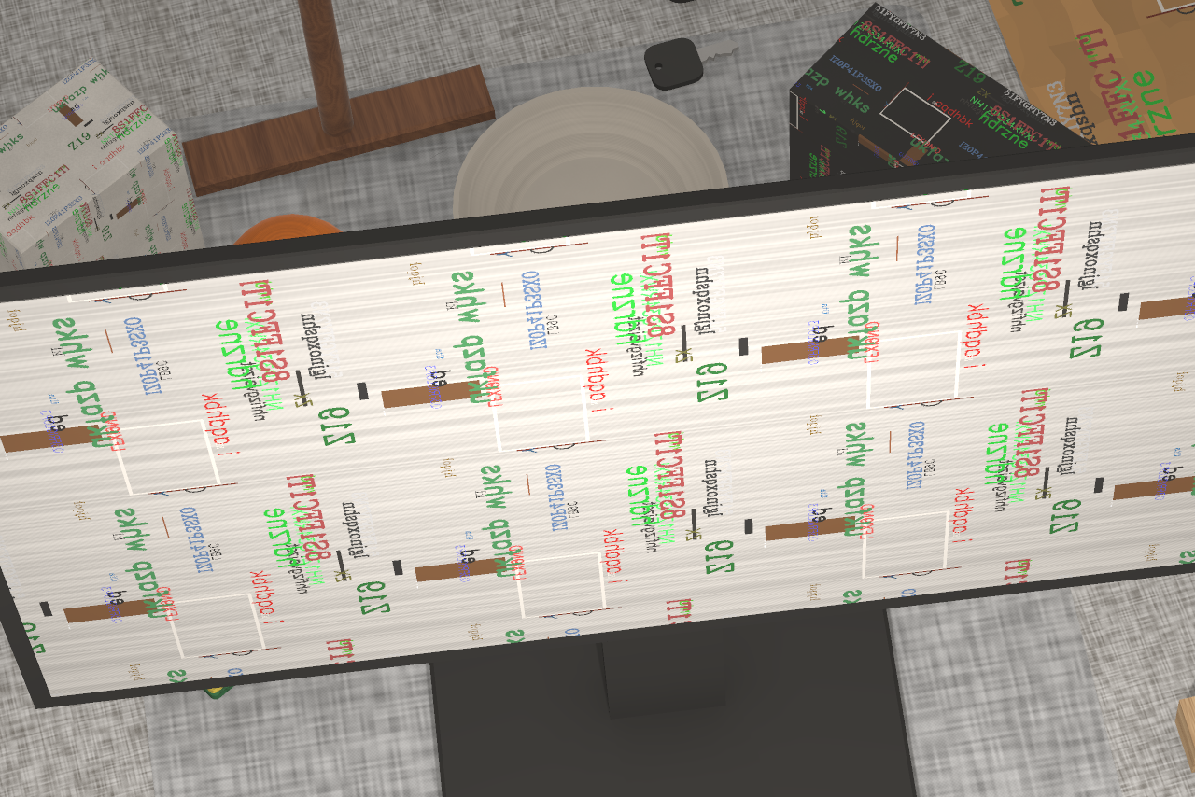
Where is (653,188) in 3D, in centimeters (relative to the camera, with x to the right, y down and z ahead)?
(2.8, -10.7, 199.5)

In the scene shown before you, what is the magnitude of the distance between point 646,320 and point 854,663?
0.387 meters

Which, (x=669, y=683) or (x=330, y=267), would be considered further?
(x=669, y=683)

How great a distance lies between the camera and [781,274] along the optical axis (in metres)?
1.492

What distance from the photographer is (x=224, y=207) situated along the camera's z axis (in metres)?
2.006

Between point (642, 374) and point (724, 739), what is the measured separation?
336 mm

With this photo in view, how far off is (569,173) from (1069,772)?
41.4 centimetres

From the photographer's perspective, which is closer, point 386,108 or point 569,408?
point 569,408

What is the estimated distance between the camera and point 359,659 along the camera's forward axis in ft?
5.694

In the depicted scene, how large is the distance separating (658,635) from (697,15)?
43.4cm

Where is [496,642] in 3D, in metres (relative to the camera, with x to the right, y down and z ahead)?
(-0.045, 0.109, 1.736)

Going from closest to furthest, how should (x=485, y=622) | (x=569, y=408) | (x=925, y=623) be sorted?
(x=569, y=408), (x=485, y=622), (x=925, y=623)

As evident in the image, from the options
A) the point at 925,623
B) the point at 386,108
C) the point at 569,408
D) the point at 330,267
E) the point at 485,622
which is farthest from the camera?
the point at 386,108

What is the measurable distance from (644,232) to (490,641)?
33.3cm

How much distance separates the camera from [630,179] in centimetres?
199.8

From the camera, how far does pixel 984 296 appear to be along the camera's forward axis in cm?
152.2

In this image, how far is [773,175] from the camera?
6.562ft

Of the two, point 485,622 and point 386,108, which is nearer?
point 485,622

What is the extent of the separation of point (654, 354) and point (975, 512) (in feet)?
0.696

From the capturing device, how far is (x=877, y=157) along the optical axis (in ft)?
5.761

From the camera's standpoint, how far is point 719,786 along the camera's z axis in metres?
1.821

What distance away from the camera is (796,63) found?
6.674 ft

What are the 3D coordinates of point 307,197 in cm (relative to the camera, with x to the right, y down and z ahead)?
(-14.9, -10.4, 200.7)
